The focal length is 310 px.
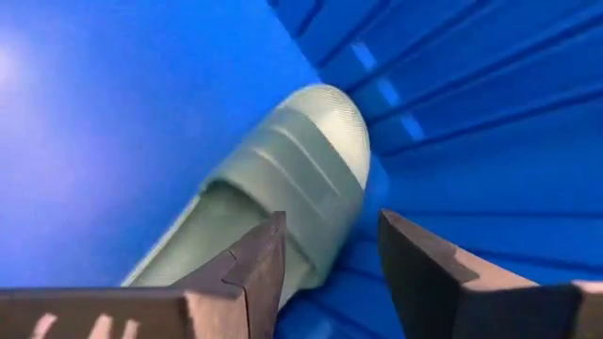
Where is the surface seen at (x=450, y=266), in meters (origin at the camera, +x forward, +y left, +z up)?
(0.065, -0.031, -0.020)

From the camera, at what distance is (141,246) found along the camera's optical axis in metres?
0.184

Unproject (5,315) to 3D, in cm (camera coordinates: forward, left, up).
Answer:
(3.6, 3.6, -1.7)

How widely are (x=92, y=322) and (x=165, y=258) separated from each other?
150mm

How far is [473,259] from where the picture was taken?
68 millimetres

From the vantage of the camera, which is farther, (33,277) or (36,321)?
(33,277)

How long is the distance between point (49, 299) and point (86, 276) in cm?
16.9

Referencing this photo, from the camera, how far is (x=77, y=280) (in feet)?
0.551

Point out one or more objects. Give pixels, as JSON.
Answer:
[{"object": "sage green slide", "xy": [293, 160]}]

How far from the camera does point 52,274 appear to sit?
16.3 centimetres

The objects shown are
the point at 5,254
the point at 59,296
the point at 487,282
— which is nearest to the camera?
the point at 59,296

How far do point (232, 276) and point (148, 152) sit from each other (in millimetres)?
157

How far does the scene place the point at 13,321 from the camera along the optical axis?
0.037 m

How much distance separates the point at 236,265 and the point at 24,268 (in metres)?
0.163

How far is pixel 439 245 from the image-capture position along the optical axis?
0.076 meters

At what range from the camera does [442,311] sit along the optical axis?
0.065 metres

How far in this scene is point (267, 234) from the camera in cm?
8.4

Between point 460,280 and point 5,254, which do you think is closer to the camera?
point 460,280
